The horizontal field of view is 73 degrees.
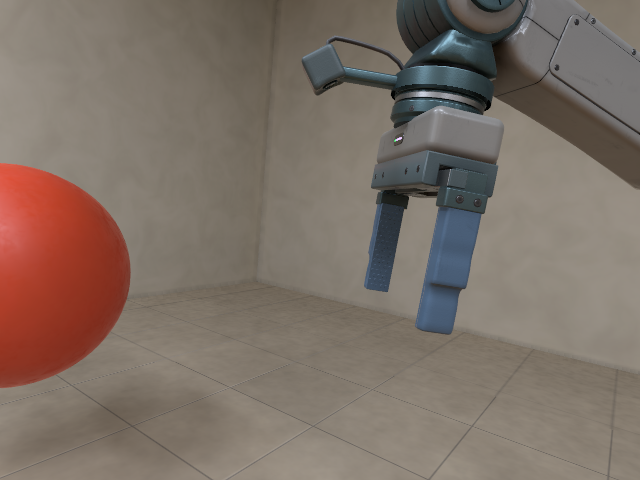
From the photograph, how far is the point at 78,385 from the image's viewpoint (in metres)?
2.334

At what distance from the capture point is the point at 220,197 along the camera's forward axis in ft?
16.411

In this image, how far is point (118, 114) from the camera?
3.921 metres

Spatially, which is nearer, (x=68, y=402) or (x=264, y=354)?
(x=68, y=402)

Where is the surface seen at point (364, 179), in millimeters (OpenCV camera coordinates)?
(485, -660, 4672)

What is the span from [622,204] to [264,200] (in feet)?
12.449

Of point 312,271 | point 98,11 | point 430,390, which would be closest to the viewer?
point 430,390

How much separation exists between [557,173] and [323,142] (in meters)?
2.465

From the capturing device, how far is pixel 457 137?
0.825 ft

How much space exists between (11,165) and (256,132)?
13.611 ft

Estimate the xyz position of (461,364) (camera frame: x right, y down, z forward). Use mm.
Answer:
(1050, 924, 3178)

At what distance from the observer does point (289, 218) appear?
17.409ft

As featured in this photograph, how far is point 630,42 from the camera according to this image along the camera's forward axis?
328.2cm

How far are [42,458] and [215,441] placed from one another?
67.0cm

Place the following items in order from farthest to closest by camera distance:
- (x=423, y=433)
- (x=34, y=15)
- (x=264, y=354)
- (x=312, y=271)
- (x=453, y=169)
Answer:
(x=312, y=271) > (x=34, y=15) > (x=264, y=354) > (x=423, y=433) > (x=453, y=169)

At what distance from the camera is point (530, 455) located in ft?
6.634

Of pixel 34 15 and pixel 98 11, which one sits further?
pixel 98 11

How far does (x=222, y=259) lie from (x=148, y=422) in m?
3.199

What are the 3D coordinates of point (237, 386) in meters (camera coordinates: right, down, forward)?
(-0.479, 0.851, 2.489)

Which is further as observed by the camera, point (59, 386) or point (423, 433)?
point (59, 386)

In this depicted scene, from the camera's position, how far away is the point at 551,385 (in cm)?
291.8

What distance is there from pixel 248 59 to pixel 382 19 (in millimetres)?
1628

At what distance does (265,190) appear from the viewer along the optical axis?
5.534 m
